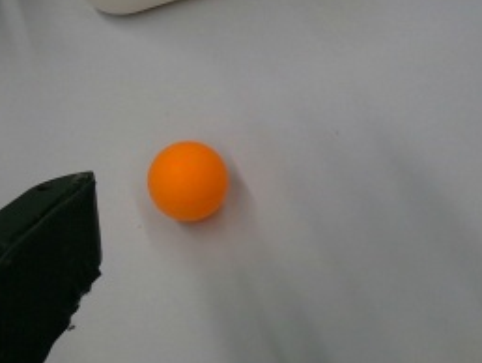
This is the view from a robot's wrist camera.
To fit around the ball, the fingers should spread 38 mm.
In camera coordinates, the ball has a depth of 188 mm.
